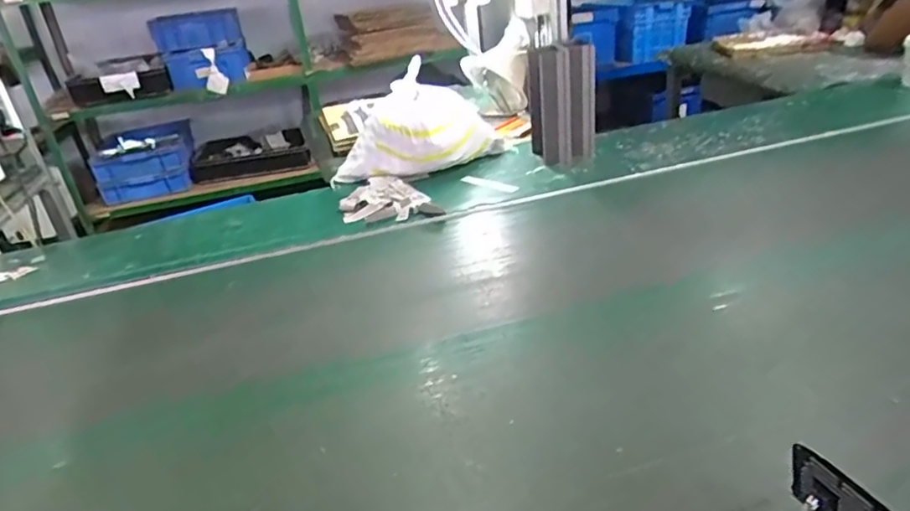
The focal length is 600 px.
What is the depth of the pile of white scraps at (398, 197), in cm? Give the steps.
Edges: (342, 217), (444, 211)
Real span ≈ 20.8 cm
Apparent span = √((444 - 342)² + (217 - 211)²) = 102 px
Depth = focal length · real span / apparent span = 600 · 20.8 / 102 = 122.4 cm
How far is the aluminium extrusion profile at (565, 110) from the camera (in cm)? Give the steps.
Edges: (561, 44), (563, 164)
Real span ≈ 26.0 cm
Apparent span = √((563 - 561)² + (164 - 44)²) = 120 px
Depth = focal length · real span / apparent span = 600 · 26.0 / 120 = 130.0 cm
